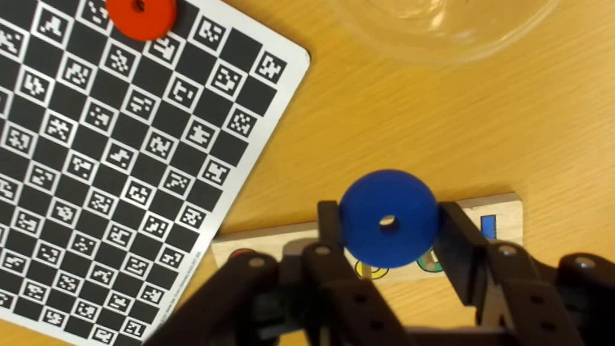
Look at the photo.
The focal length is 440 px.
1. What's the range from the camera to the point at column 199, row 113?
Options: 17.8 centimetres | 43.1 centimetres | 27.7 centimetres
27.7 centimetres
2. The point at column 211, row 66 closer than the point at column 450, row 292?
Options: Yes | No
Yes
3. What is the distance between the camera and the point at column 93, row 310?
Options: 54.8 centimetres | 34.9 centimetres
34.9 centimetres
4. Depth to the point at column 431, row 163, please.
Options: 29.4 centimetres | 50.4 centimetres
29.4 centimetres
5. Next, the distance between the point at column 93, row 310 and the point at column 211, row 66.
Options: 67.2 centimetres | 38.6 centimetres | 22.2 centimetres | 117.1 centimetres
22.2 centimetres
